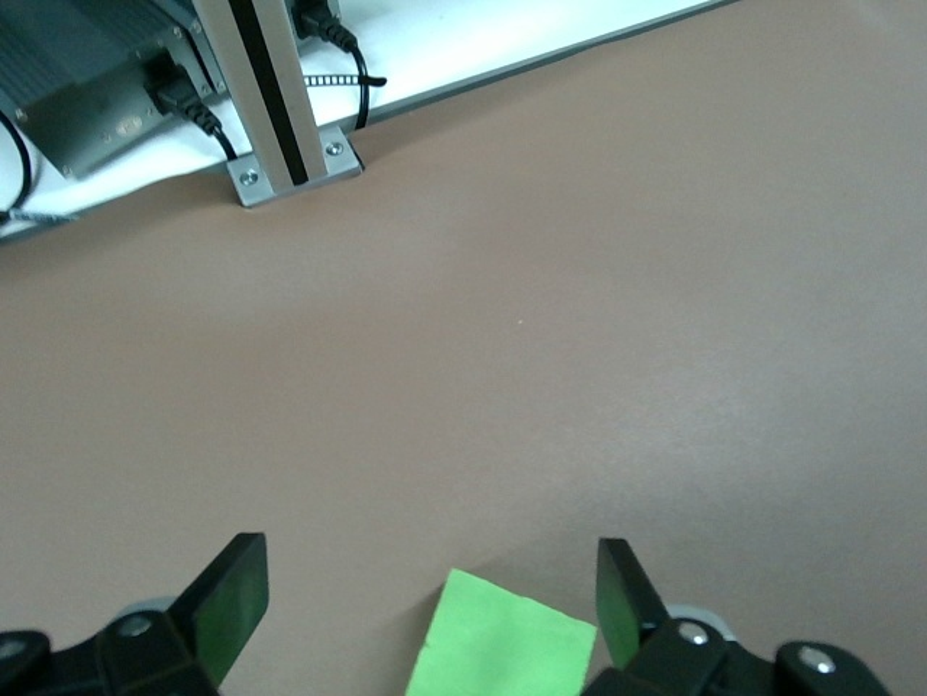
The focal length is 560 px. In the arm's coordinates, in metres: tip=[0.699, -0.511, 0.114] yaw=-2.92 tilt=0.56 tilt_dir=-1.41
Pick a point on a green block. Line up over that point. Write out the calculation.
Green block: pixel (494, 641)
Spot straight below the gripper: (437, 584)
Offset right in the picture ≈ 0.021 m
Offset up in the picture ≈ -0.020 m
Picture right, in the arm's axes = (cos(yaw), sin(yaw)) = (cos(-2.92), sin(-2.92)) = (-0.976, -0.220)
Picture up, in the arm's axes = (-sin(yaw), cos(yaw)) = (0.220, -0.976)
Move = offset right × picture right + offset up × picture up = 0.021 × (-0.976, -0.220) + (-0.020) × (0.220, -0.976) = (-0.025, 0.015) m
New position = tip + move = (0.699, -0.511) + (-0.025, 0.015) = (0.674, -0.496) m
Length of the move = √((-0.025)² + 0.015²) = 0.029 m
Lined up before moving (within 0.02 m)? 0.029 ≥ 0.02, so no
